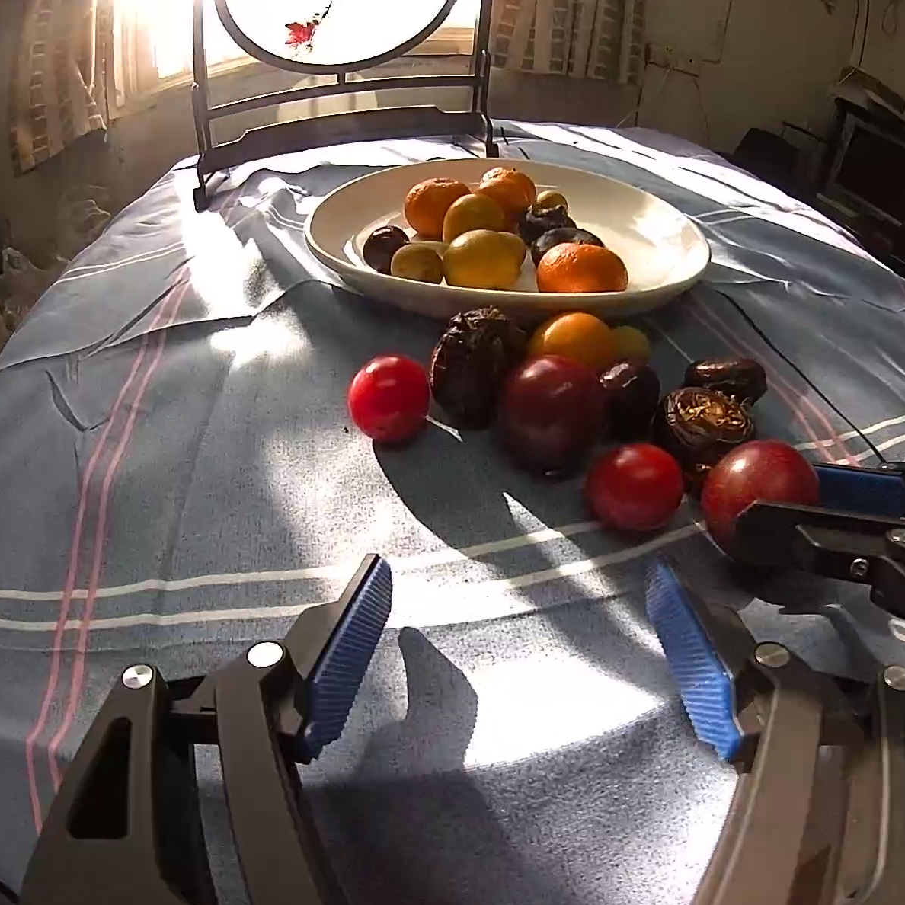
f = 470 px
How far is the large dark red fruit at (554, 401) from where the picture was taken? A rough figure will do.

The depth is 15 centimetres.

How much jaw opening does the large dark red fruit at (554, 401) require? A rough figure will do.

Around 4 centimetres across.

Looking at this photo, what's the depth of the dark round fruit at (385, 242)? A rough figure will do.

Roughly 24 centimetres.

